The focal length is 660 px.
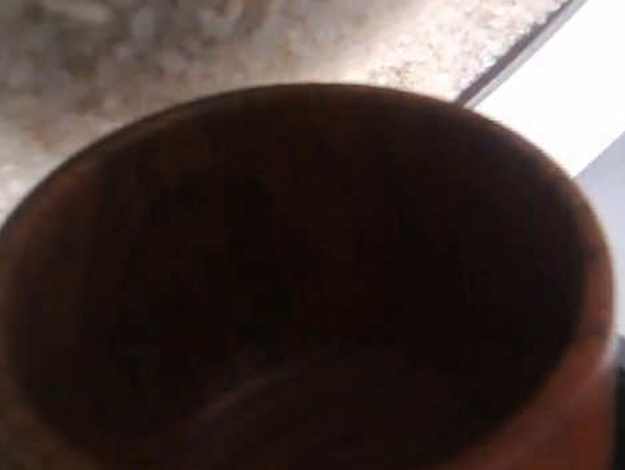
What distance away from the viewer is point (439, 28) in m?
0.146

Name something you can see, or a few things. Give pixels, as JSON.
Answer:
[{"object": "wooden cup", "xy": [284, 284]}, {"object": "rice", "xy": [83, 16]}]

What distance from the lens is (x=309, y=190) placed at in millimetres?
112

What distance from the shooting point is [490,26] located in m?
0.155

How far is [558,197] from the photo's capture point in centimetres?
8.8

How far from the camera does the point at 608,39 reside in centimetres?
29.0

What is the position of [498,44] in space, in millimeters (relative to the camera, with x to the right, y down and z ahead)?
(47, -48, 164)

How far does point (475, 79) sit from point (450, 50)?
0.062 ft

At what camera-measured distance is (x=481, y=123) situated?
0.321 feet

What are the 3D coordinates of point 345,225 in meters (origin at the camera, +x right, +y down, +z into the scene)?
(0.006, -0.002, 0.116)

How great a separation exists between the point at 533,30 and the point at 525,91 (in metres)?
0.129

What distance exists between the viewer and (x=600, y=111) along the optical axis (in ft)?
1.230

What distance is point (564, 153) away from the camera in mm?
407
